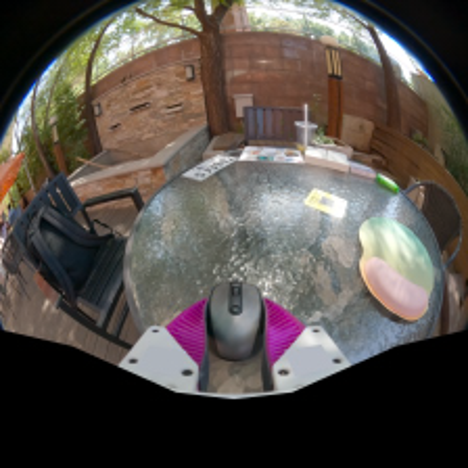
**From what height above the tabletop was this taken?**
214 millimeters

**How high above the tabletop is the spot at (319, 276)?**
0 millimeters

